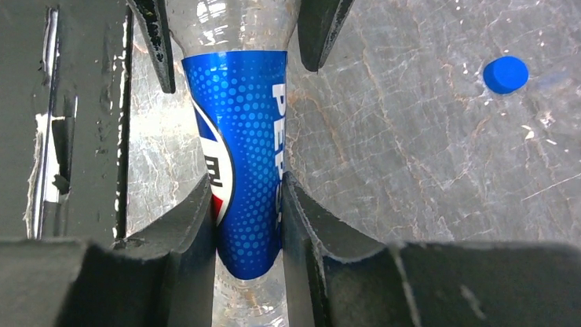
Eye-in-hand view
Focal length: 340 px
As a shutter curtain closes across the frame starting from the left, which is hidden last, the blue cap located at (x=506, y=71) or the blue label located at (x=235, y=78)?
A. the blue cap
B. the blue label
A
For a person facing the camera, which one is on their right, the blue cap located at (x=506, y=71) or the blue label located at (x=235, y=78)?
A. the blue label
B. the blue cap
A
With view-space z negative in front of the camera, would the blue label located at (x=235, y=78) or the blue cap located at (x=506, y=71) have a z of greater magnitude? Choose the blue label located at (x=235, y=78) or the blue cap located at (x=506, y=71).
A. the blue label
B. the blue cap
B
